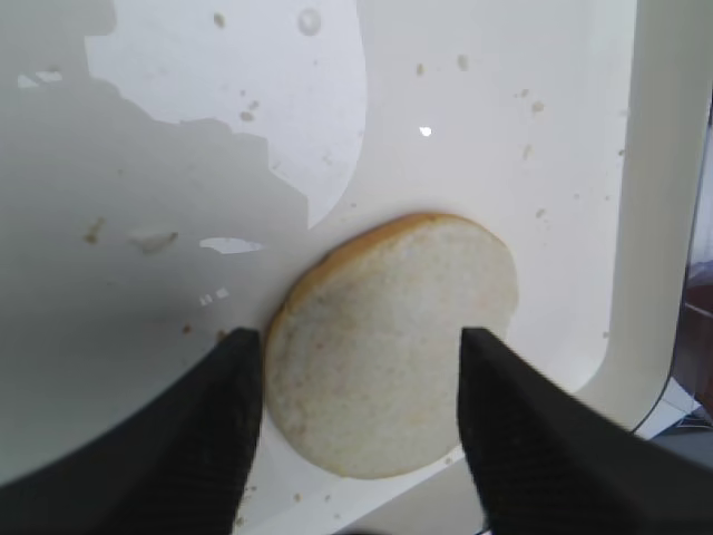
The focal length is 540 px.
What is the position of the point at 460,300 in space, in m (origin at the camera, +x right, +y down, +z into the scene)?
(0.032, 0.018, 0.169)

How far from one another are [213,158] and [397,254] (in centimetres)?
5.6

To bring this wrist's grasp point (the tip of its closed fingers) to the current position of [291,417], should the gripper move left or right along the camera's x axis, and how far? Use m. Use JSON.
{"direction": "left", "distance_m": 0.020}

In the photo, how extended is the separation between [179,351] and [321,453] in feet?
0.182

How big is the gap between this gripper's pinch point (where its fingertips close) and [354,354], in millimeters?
38

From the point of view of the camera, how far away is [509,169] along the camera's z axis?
17.7 centimetres

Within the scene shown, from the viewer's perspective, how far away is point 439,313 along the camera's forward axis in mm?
167

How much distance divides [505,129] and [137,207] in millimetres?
109

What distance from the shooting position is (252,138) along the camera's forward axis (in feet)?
0.437

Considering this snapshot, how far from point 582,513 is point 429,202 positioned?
0.371 feet

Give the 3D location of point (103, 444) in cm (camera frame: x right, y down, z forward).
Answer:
(-3.4, 2.7, 7.4)

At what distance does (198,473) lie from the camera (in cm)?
7.9

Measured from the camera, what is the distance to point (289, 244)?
0.486 ft

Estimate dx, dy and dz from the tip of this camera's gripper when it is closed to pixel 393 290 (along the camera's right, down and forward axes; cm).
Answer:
(0.9, -1.4, 3.5)

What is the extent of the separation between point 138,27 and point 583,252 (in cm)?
17.0

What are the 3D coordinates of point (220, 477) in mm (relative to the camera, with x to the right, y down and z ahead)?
(-23, 39, 90)

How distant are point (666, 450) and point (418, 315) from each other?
95 mm

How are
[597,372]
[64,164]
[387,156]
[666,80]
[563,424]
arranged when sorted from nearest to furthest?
[563,424] < [64,164] < [387,156] < [666,80] < [597,372]

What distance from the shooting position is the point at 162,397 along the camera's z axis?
3.46 inches

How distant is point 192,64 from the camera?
0.121 m

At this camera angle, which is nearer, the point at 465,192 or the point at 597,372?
the point at 465,192

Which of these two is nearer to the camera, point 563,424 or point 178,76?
point 563,424

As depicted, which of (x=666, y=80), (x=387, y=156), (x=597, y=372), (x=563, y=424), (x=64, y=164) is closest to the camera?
(x=563, y=424)

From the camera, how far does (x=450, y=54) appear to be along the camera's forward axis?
15.1 centimetres

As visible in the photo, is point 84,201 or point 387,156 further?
point 387,156

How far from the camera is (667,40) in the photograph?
6.97 inches

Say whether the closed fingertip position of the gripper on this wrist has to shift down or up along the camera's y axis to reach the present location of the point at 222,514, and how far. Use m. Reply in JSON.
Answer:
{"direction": "down", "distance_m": 0.017}
